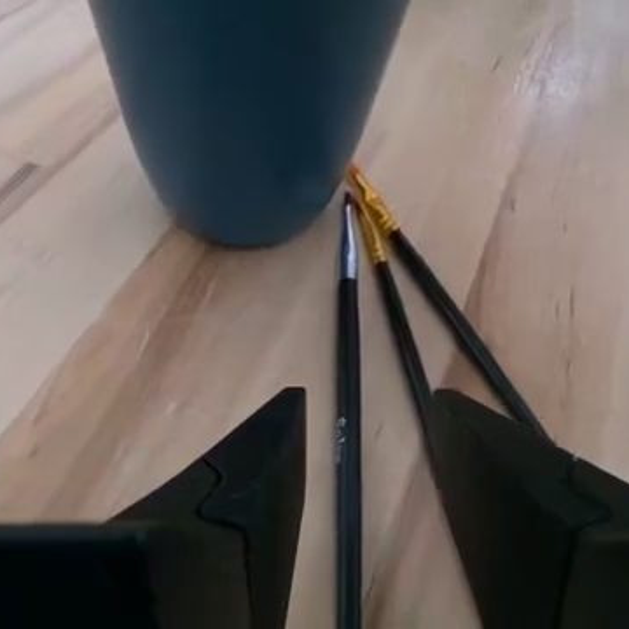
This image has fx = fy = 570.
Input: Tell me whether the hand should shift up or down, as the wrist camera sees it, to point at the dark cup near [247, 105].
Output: Up.
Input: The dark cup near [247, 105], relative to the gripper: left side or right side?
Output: Left.
